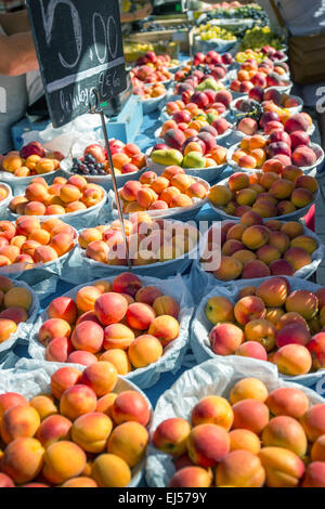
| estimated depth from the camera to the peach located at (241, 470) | 30.3 in. |
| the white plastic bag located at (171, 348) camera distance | 38.6 in. |
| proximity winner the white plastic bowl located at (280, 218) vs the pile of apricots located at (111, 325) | The pile of apricots. |
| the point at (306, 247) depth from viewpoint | 45.6 in. |
